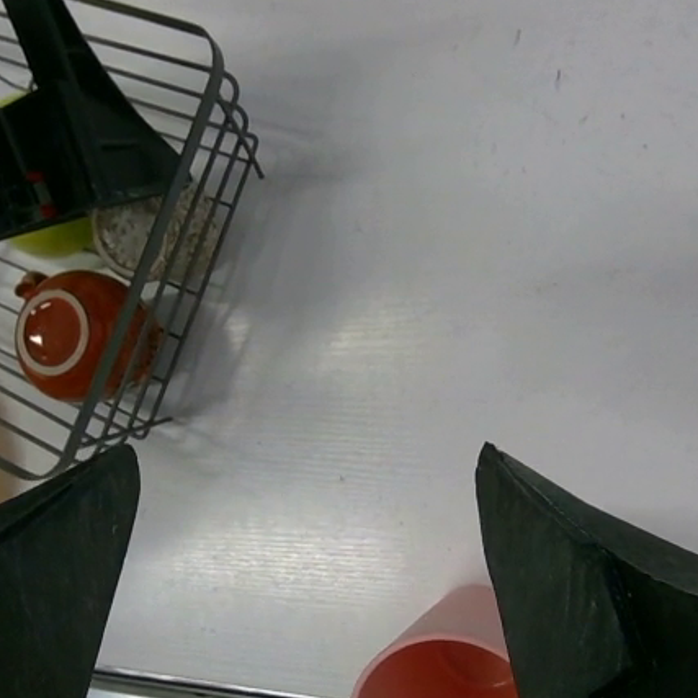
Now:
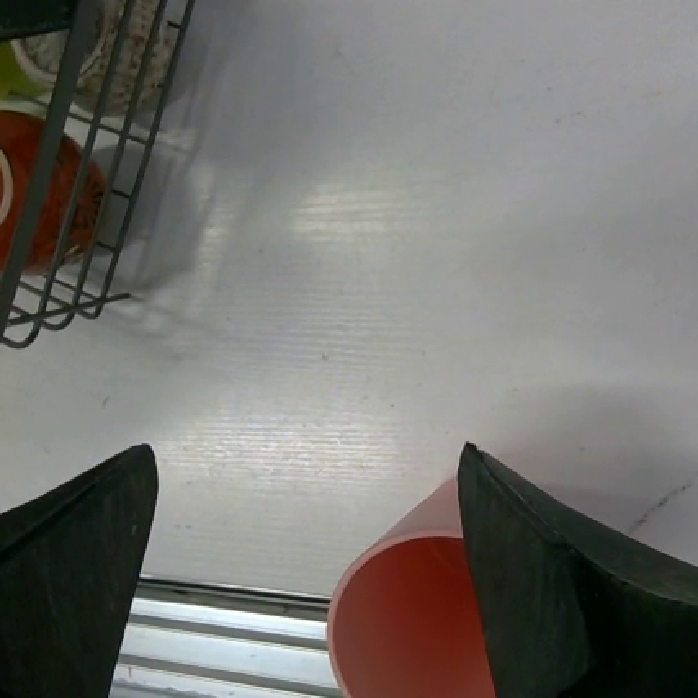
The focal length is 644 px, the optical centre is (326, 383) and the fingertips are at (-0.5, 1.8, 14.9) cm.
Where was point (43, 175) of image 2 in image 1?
[121, 330]
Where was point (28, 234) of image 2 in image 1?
[104, 376]
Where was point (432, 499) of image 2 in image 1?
[439, 608]
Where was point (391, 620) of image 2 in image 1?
out of view
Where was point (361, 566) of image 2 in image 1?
[380, 662]
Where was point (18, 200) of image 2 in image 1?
[97, 347]
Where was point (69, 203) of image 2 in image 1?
[135, 349]
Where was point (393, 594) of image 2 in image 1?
[406, 693]
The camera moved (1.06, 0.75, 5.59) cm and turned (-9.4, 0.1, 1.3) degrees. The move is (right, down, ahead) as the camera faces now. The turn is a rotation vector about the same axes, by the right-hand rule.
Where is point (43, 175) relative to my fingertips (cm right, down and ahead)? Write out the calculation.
Match in image 1: (121, 330)
Lens distortion: small
Without the rotation = (121, 330) rotated by (9.4, -0.1, -1.3) degrees = (112, 226)
Disparity in x = 112 - 43 = 69 px
Pixels from centre = 112 - 326 = -214 px
Depth = (focal length * move right - pixels from centre * move ahead) / disparity = (644 * 1.06 - (-214) * 5.59) / 69 = (682.64 - (-1196.26)) / 69 = 1878.9 / 69 = 27.2 cm
Right of the camera ≈ -12.1 cm
Down from the camera ≈ -8.9 cm
Offset = (right, down, depth) - fingertips = (-12.1, -8.9, 27.2) - (-0.5, 1.8, 14.9) = (-11.6, -10.7, 12.3) cm
Would the fingertips close on that exact spot? no
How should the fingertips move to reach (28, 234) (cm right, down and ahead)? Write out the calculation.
Match in image 1: (104, 376)
Lens distortion: small
Without the rotation = (104, 376) rotated by (9.4, -0.1, -1.3) degrees = (98, 274)
Disparity in x = 98 - 28 = 70 px
Pixels from centre = 98 - 326 = -228 px
Depth = (focal length * move right - pixels from centre * move ahead) / disparity = (644 * 1.06 - (-228) * 5.59) / 70 = (682.64 - (-1274.52)) / 70 = 1957.16 / 70 = 28.0 cm
Right of the camera = (x - centre x) * depth / focal length = (28 - 326) * 28.0 / 644 = -13.0 cm
Down from the camera = (y - centre y) * depth / focal length = (234 - 383) * 28.0 / 644 = -6.5 cm
Offset = (right, down, depth) - fingertips = (-13.0, -6.5, 28.0) - (-0.5, 1.8, 14.9) = (-12.5, -8.3, 13.1) cm
Would the fingertips close on that exact spot? no
